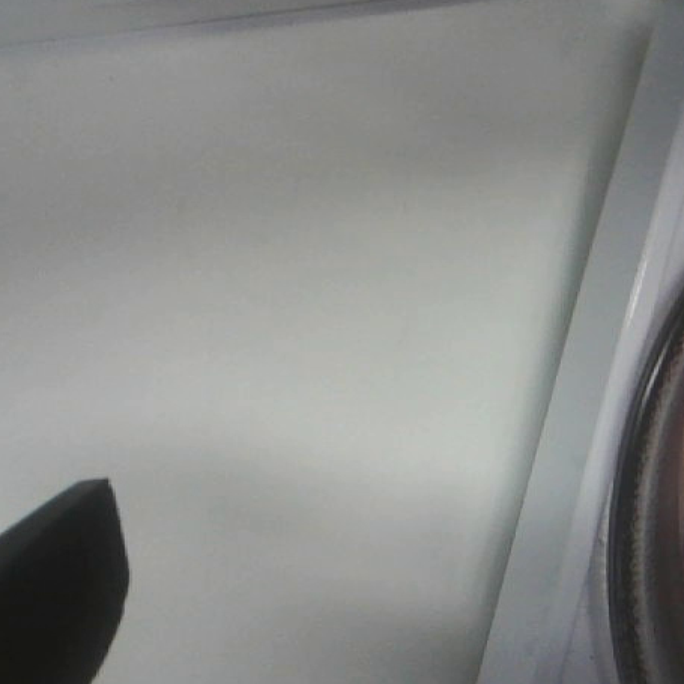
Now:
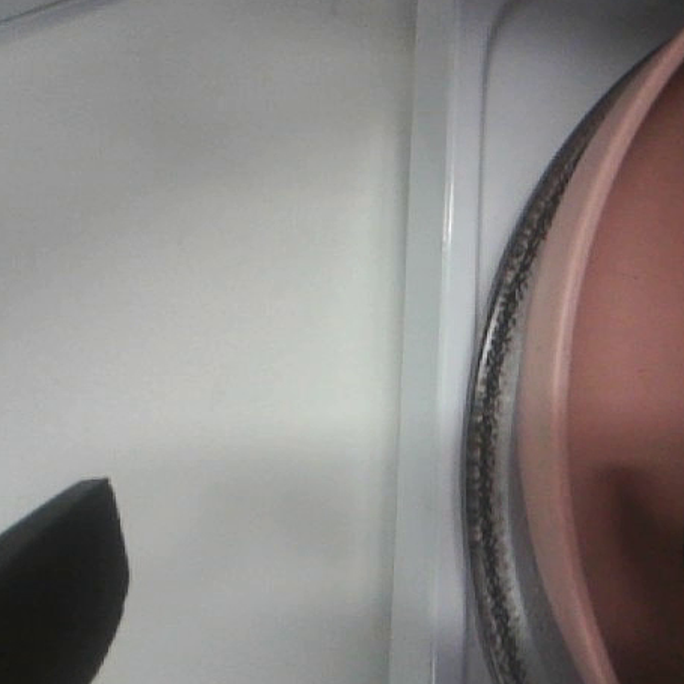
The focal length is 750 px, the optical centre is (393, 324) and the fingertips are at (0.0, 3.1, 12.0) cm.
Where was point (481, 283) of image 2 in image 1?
[663, 295]
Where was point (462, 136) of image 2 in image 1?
[677, 164]
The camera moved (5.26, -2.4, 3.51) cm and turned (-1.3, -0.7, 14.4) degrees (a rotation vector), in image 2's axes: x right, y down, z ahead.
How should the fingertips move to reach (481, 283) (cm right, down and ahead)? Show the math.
Same point in image 1: (663, 295)
Lens distortion: small
With the camera's turn undone = (663, 295) rotated by (1.3, 0.7, -14.4) degrees = (656, 210)
Parallax in x = 656 - 481 = 175 px
Pixels from centre = 656 - 393 = 263 px
Depth = (focal length * move right - pixels from centre * move ahead) / parallax = (750 * 5.26 - 263 * 3.51) / 175 = (3945 - 923.13) / 175 = 3021.87 / 175 = 17.3 cm
Right of the camera = (x - centre x) * depth / focal length = (481 - 393) * 17.3 / 750 = 2.0 cm
Down from the camera = (y - centre y) * depth / focal length = (283 - 324) * 17.3 / 750 = -0.9 cm
From the fingertips = (right, down, depth) - fingertips = (2.0, -0.9, 17.3) - (0.0, 3.1, 12.0) = (2.0, -4.0, 5.3) cm
Would closing now pinch that exact spot? no
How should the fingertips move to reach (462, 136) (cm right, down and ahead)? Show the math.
Same point in image 1: (677, 164)
Lens distortion: small
With the camera's turn undone = (677, 164) rotated by (1.3, 0.7, -14.4) degrees = (638, 78)
Parallax in x = 638 - 462 = 176 px
Pixels from centre = 638 - 393 = 245 px
Depth = (focal length * move right - pixels from centre * move ahead) / parallax = (750 * 5.26 - 245 * 3.51) / 176 = (3945 - 859.95) / 176 = 3085.05 / 176 = 17.5 cm
Right of the camera = (x - centre x) * depth / focal length = (462 - 393) * 17.5 / 750 = 1.6 cm
Down from the camera = (y - centre y) * depth / focal length = (136 - 324) * 17.5 / 750 = -4.4 cm
From the fingertips = (right, down, depth) - fingertips = (1.6, -4.4, 17.5) - (0.0, 3.1, 12.0) = (1.6, -7.5, 5.5) cm
Would closing now pinch that exact spot? no
